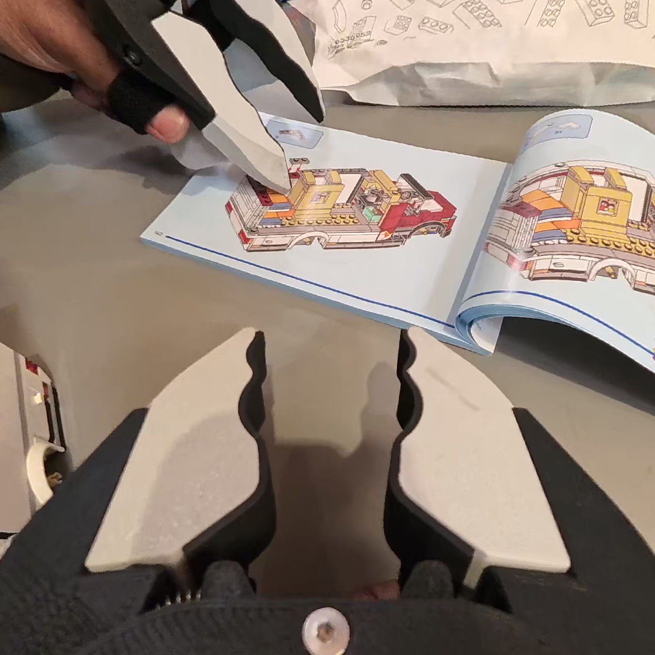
What's the distance to the surface at (442, 176) from the camera position (metres)? Leave out the unit. 0.243
Find the distance between the surface at (183, 246) and the camera. Use metres. Leave out the unit. 0.228
What is the distance between the camera and the surface at (148, 69) (metres)? Leave out the unit. 0.182
Find the distance between the surface at (585, 198) and the camera. Use metres. Leave out the unit. 0.172
For the log: distance between the surface at (541, 574) and the surface at (527, 220) (metres)? Leave out the unit. 0.152
